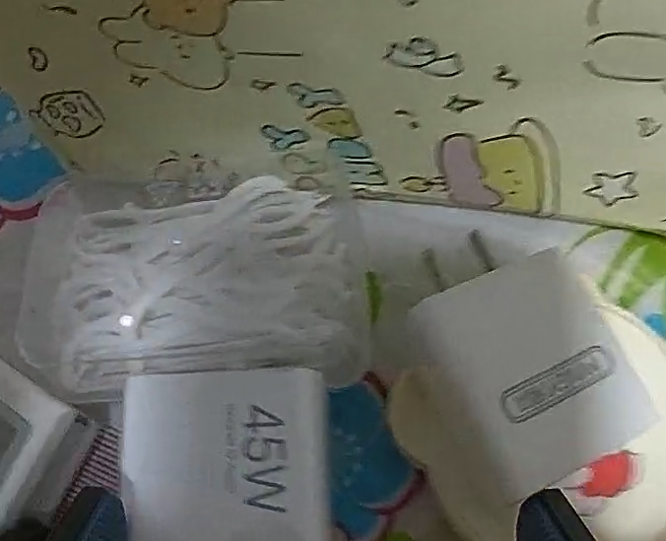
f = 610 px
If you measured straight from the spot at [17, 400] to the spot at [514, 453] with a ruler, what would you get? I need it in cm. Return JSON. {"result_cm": 11.6}
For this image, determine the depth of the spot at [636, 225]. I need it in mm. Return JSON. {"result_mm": 159}
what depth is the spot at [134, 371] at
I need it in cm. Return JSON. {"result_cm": 14.2}
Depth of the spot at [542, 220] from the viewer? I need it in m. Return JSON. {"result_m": 0.171}
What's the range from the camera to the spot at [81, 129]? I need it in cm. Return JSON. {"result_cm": 15.4}
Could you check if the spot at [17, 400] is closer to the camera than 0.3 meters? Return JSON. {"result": true}
